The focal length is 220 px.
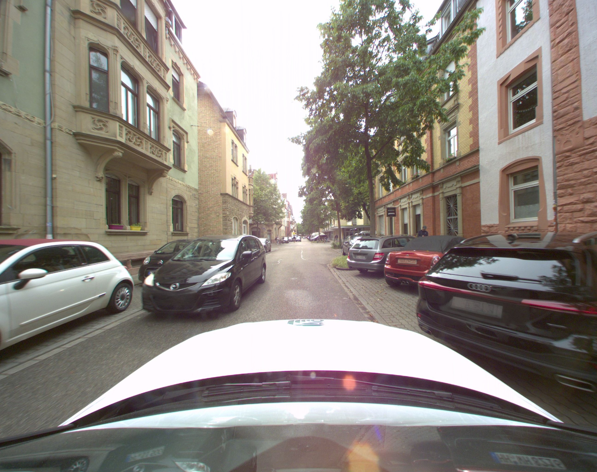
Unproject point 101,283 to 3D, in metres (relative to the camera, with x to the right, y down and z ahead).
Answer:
(-3.66, 0.88, 4.05)

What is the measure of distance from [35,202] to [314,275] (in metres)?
8.23

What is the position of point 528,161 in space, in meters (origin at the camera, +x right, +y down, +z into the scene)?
(8.05, -2.56, 7.95)

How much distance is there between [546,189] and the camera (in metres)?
7.36

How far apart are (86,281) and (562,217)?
39.1ft

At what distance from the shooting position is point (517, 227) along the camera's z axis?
329 inches

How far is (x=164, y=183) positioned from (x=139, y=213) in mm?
2078

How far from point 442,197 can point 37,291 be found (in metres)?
15.4

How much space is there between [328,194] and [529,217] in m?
16.6

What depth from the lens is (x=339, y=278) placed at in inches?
309

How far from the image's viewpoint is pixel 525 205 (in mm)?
8364

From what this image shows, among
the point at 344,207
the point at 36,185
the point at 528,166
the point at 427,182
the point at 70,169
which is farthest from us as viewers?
the point at 344,207

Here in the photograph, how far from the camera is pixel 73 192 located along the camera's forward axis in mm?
6586

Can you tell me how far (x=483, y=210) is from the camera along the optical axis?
32.6ft

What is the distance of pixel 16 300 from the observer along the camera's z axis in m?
2.77

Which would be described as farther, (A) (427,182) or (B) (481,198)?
(A) (427,182)

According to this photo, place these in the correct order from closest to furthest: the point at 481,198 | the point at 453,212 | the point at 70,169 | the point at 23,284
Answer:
the point at 23,284 < the point at 70,169 < the point at 481,198 < the point at 453,212

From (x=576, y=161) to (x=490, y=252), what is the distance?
23.0 ft

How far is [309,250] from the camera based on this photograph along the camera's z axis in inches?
917

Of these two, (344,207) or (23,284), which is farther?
(344,207)

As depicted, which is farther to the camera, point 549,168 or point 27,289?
point 549,168

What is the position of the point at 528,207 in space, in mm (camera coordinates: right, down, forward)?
(8382, -998, 8303)

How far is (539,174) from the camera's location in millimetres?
7627
